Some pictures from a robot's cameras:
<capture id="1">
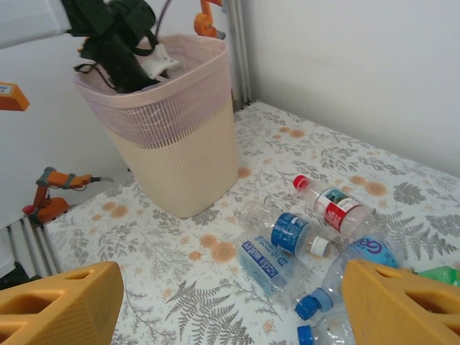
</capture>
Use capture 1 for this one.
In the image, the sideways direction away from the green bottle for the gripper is left.
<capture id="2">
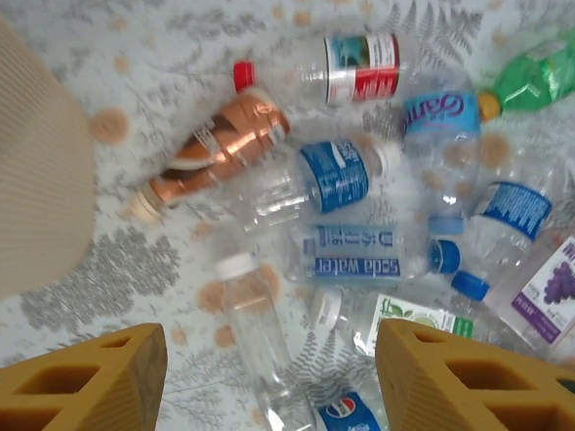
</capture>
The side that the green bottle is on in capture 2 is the right.
